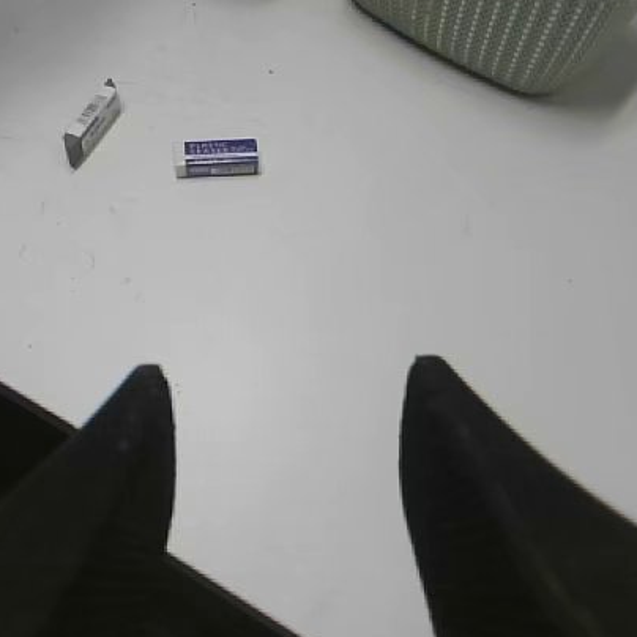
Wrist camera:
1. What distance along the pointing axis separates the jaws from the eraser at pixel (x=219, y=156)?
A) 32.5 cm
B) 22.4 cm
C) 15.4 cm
A)
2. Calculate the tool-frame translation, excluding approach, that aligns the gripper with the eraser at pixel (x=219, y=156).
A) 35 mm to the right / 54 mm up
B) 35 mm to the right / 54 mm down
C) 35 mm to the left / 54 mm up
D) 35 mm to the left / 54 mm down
D)
